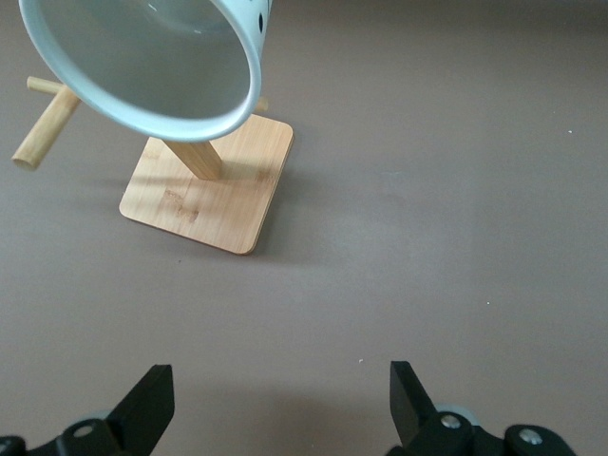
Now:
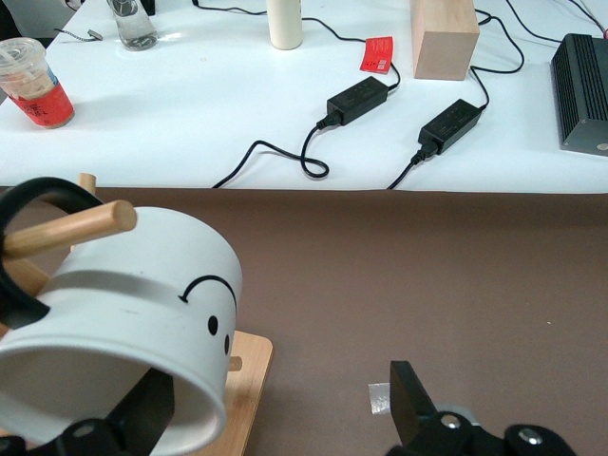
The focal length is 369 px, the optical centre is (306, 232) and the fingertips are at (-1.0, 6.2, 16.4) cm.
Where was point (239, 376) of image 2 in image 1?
[261, 155]
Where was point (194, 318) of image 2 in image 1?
out of view
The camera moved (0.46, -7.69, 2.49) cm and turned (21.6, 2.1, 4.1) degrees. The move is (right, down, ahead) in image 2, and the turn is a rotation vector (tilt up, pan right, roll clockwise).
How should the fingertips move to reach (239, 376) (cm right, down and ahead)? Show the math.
Same point in image 1: (261, 155)
Lens distortion: small
With the camera's turn undone = (261, 155) rotated by (-21.6, -2.1, -4.1) degrees = (247, 300)
Disparity in y = 300 − 376 = -76 px
Pixels from centre = 300 − 232 = 68 px
Depth = (focal length × move down − pixels from centre × move ahead) / disparity = (369 × (-7.69) − 68 × 2.49) / (-76) = (-2837.61 − 169.32) / (-76) = -3006.93 / (-76) = 39.6 cm
Right of the camera = (x − centre x) × depth / focal length = (239 − 306) × 39.6 / 369 = -7.2 cm
Down from the camera = (y − centre y) × depth / focal length = (376 − 232) × 39.6 / 369 = 15.5 cm
From the fingertips = (right, down, depth) − fingertips = (-7.2, 15.5, 39.6) − (-1.0, 6.2, 16.4) = (-6.2, 9.3, 23.2) cm
If I closed now, would that point be between the fingertips? no
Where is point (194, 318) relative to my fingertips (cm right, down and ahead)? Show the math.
Same point in image 1: out of view, so can't triangulate
Estimated depth ≈ 14.8 cm
Right of the camera = (x − centre x) × depth / focal length = (194 − 306) × 14.8 / 369 = -4.5 cm
Down from the camera = (y − centre y) × depth / focal length = (318 − 232) × 14.8 / 369 = 3.4 cm
From the fingertips = (right, down, depth) − fingertips = (-4.5, 3.4, 14.8) − (-1.0, 6.2, 16.4) = (-3.5, -2.8, -1.6) cm
If I closed now, would that point be between the fingertips? no
